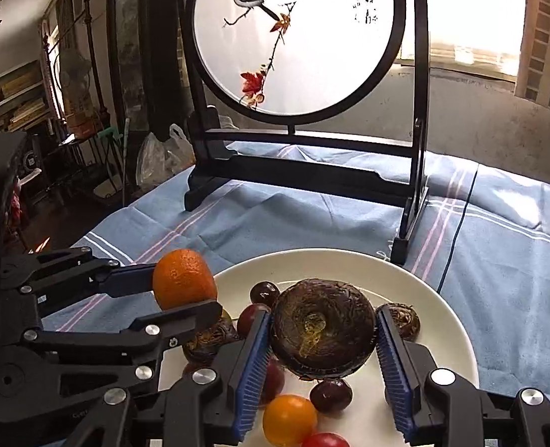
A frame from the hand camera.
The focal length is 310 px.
the cherry near (331, 396)/the blue cloth near (549, 280) farther from lens - the blue cloth
the plate near (443, 325) or the round bird screen near (296, 14) in front - the plate
estimated depth of the yellow-orange tomato near (289, 421) - 16.4 cm
viewer distance to point (470, 16) - 64.5 cm
the blue cloth near (549, 280) ↔ point (526, 277) distance - 3.1 cm
point (526, 277) distance from viewpoint - 25.2 cm
